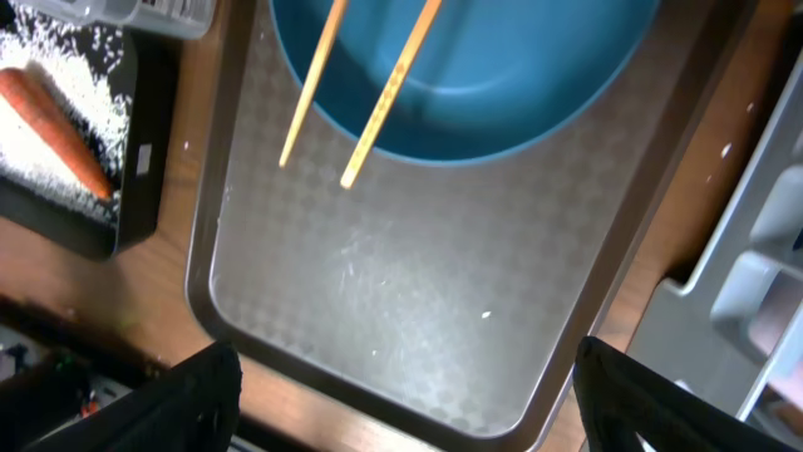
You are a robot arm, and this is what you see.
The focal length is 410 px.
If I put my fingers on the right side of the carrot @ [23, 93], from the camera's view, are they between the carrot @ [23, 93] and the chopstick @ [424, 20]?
Yes
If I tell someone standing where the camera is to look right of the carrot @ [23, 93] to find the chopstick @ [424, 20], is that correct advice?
Yes
